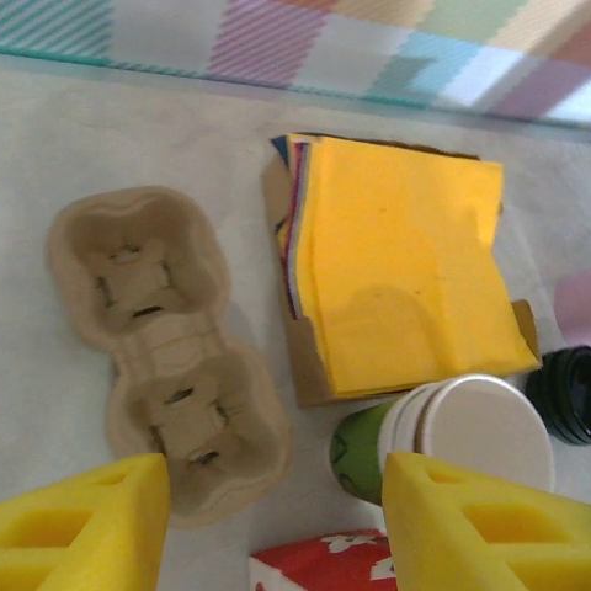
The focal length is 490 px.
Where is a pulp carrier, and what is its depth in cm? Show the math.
Pixel: (160, 357)
Endpoints: (116, 192), (227, 516)
Size in the image = sqrt((227 - 116)^2 + (516 - 192)^2) = 342 px
Real size ≈ 21.1 cm
Distance from the camera = focal length * real size / size in the image = 490 * 21.1 / 342 = 30.2 cm
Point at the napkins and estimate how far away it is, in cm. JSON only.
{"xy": [395, 265], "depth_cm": 40.4}
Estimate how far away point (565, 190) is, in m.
0.585
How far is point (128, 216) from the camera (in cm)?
31.4
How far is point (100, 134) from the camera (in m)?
0.385
